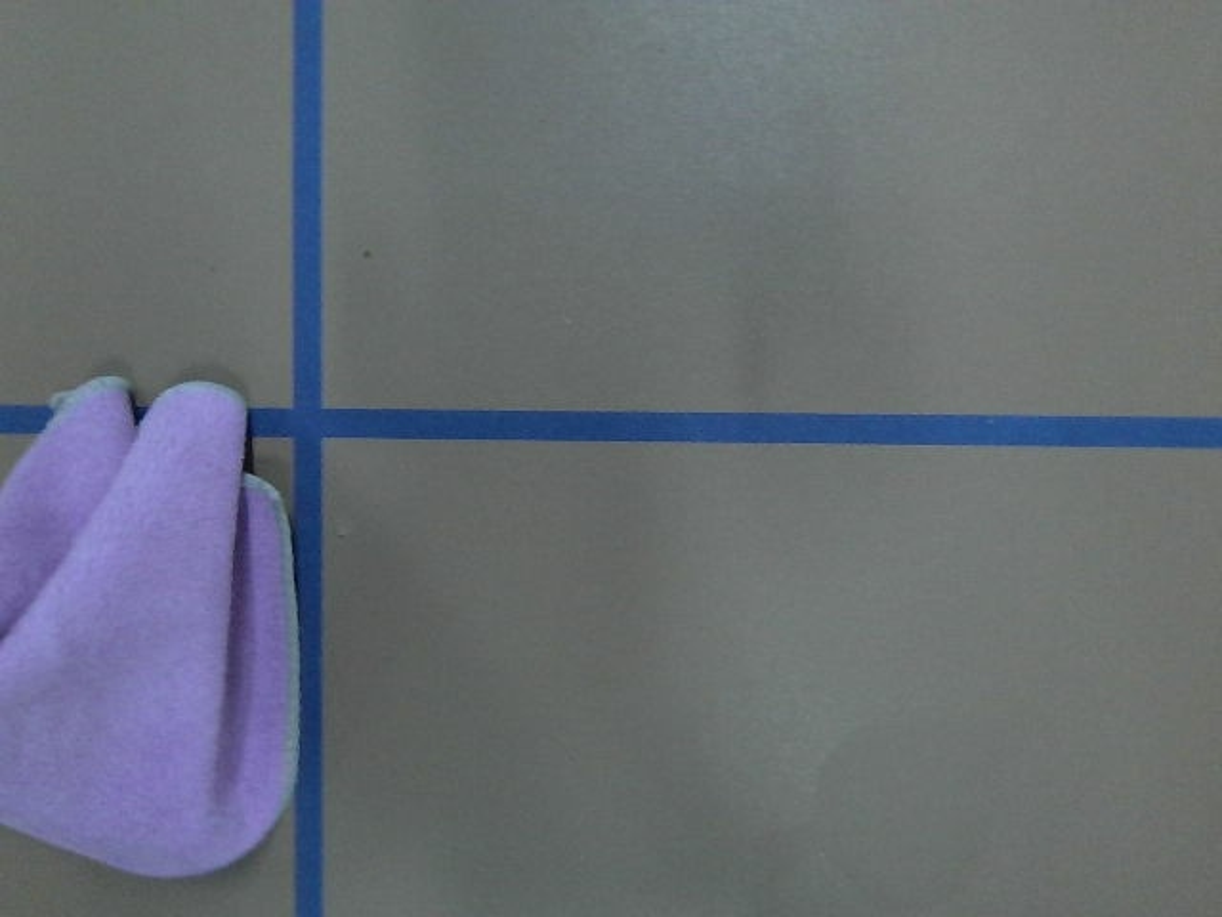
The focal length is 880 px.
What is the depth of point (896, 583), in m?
0.295
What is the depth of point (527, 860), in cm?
30.5
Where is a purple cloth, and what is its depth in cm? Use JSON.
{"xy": [149, 610], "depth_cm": 26.1}
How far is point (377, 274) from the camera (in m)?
0.299
